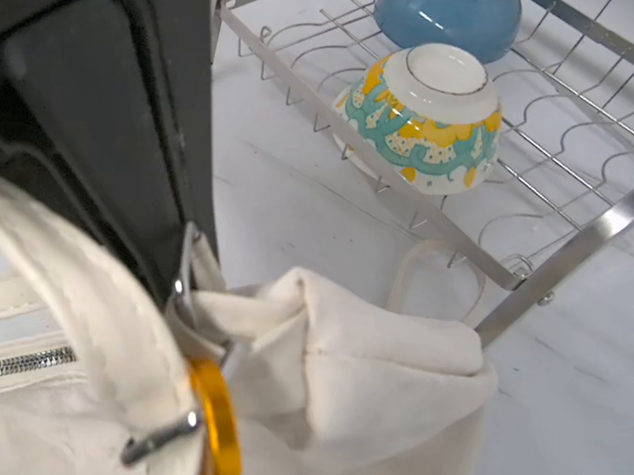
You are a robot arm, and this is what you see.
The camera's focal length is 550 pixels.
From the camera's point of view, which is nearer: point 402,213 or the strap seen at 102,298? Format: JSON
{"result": "strap seen at 102,298"}
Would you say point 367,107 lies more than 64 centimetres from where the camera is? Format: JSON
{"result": false}
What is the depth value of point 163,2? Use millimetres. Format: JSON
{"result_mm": 91}
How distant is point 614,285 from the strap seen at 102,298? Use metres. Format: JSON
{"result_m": 0.478}
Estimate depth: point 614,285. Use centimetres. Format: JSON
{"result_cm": 50.0}
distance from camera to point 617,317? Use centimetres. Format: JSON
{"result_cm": 48.3}
